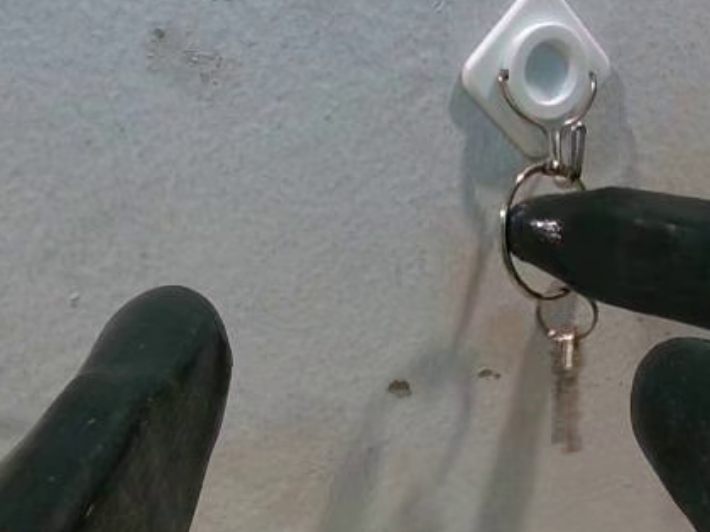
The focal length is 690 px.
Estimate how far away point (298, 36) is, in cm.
19.1
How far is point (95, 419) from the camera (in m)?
0.066
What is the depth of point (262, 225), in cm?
20.3
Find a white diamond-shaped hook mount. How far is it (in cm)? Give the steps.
Position in the image: (541, 41)
Edges: (493, 120), (579, 17)
Apparent size = sqrt((579 - 493)^2 + (120 - 17)^2) = 134 px
Real size: about 4.2 cm
Depth = focal length * real size / apparent size = 690 * 4.2 / 134 = 21.6 cm
